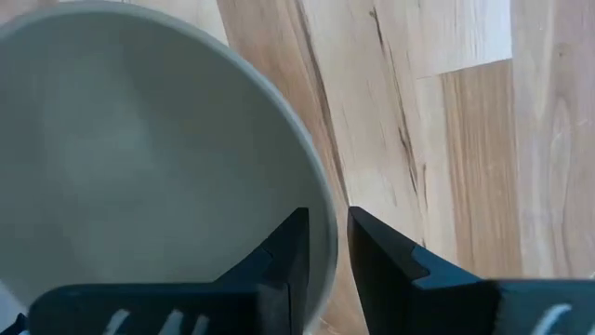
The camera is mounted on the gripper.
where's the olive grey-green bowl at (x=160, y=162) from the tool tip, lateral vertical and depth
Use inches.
Estimate: 3.5 inches to the left, 0.0 inches up and 2.4 inches forward.
